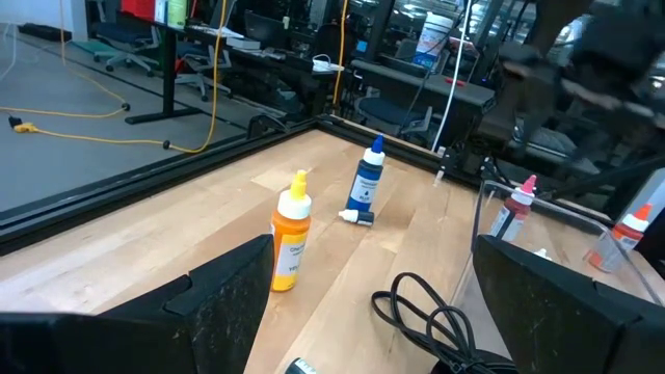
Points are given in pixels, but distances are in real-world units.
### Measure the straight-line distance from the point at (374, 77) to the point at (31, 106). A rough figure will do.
Roughly 2.60 m in a straight line.

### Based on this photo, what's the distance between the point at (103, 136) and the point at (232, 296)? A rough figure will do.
Around 2.69 m.

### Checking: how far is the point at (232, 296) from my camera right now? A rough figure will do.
About 0.08 m.

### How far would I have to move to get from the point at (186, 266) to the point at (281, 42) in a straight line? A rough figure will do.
The distance is about 2.28 m.

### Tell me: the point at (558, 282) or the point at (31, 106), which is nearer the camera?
The point at (558, 282) is in front.

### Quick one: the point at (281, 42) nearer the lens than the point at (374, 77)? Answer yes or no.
no

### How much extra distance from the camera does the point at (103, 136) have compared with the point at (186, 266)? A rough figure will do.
Looks like 1.93 m.

